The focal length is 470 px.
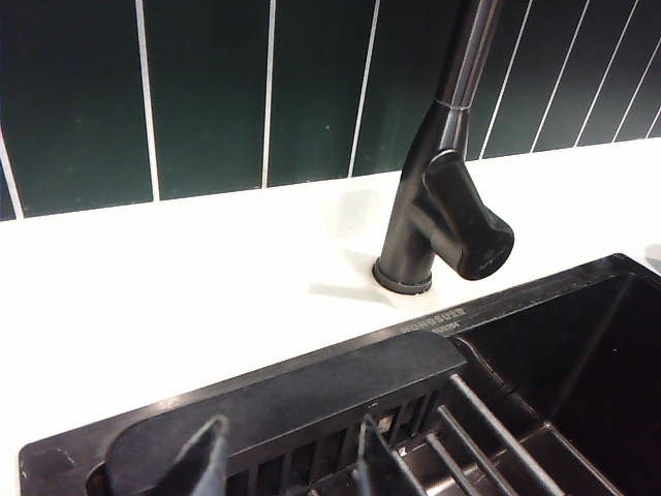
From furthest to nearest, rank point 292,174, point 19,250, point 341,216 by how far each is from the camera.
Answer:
point 341,216
point 292,174
point 19,250

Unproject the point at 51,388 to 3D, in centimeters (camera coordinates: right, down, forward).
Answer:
(-15.3, 7.4, 25.1)

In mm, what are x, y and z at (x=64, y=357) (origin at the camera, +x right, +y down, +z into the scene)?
(-157, 62, 269)

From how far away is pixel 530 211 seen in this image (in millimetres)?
527

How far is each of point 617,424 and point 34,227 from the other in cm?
52.2

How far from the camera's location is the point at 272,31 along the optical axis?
0.961 ft

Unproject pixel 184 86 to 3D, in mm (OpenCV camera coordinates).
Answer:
(-93, -98, 283)

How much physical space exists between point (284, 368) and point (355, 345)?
51 millimetres

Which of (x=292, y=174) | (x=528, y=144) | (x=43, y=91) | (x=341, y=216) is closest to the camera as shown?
(x=43, y=91)

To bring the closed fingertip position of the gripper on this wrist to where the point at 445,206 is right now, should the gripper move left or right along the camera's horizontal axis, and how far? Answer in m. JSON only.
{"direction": "right", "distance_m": 0.067}

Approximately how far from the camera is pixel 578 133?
20.98 inches

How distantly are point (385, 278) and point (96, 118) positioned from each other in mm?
221

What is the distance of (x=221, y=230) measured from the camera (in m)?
0.339

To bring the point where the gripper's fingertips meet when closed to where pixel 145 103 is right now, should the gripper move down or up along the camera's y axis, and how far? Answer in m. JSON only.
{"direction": "up", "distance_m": 0.123}

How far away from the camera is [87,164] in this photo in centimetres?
27.9

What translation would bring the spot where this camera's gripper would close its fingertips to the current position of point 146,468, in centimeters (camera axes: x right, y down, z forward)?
(-8.0, 6.3, 12.2)

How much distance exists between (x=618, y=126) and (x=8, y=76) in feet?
1.982

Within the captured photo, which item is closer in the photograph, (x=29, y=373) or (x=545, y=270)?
(x=29, y=373)

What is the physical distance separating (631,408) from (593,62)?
0.343m

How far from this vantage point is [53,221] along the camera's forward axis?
283mm

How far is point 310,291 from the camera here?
1.145 feet

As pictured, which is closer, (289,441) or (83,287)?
(289,441)

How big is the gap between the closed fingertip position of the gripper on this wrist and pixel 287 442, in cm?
16.6

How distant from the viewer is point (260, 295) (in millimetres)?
339

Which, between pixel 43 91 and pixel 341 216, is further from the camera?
pixel 341 216

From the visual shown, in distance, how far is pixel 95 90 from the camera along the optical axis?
0.260 m

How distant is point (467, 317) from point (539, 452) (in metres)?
0.252
